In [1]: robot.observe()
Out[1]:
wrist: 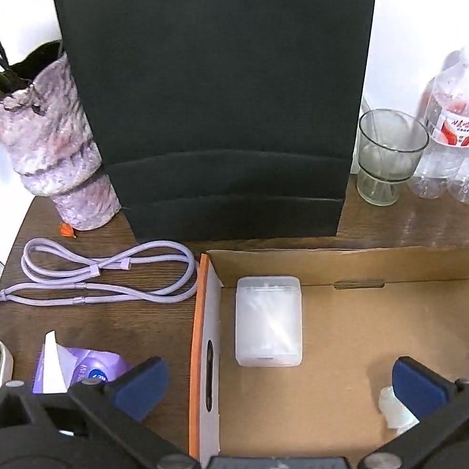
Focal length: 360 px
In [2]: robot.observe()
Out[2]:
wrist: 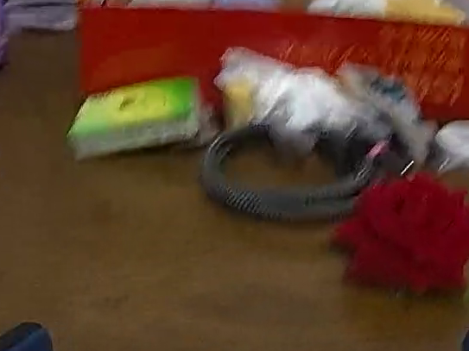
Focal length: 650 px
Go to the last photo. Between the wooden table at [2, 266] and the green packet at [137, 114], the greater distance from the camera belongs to the green packet.
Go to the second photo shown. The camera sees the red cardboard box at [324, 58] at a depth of 0.38 m.
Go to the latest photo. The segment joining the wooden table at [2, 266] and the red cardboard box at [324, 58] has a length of 0.23 m.
